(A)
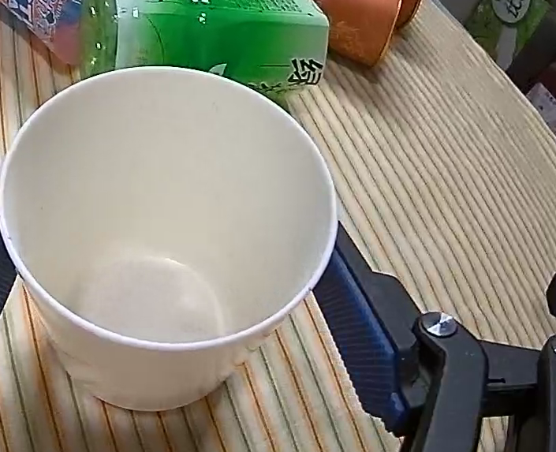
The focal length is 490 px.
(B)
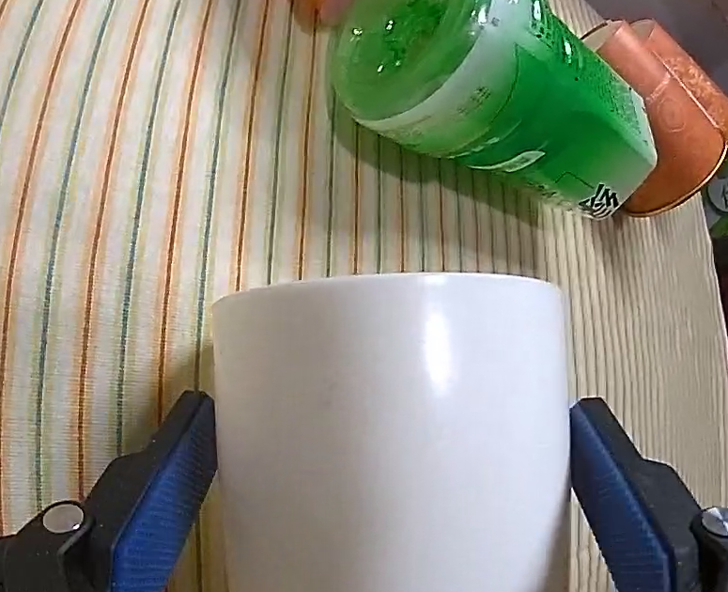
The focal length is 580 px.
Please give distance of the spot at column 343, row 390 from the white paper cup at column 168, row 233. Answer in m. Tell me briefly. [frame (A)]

Close to 0.104 meters.

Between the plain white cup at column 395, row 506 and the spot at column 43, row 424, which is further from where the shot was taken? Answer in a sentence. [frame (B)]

I think the spot at column 43, row 424.

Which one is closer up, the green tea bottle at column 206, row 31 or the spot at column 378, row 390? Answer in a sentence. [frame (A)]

Pretty sure it's the spot at column 378, row 390.

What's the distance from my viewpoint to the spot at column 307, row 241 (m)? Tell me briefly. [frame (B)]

Roughly 0.159 meters from the viewpoint.

